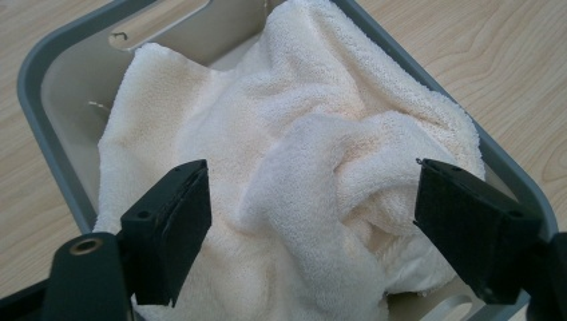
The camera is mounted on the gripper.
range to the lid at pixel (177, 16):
not in frame
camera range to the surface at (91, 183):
0.167 metres
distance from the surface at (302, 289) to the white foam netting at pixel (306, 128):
not in frame
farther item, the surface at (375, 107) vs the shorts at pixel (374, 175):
not in the image
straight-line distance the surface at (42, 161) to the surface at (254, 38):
0.218 metres
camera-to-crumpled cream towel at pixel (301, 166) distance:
0.135 metres
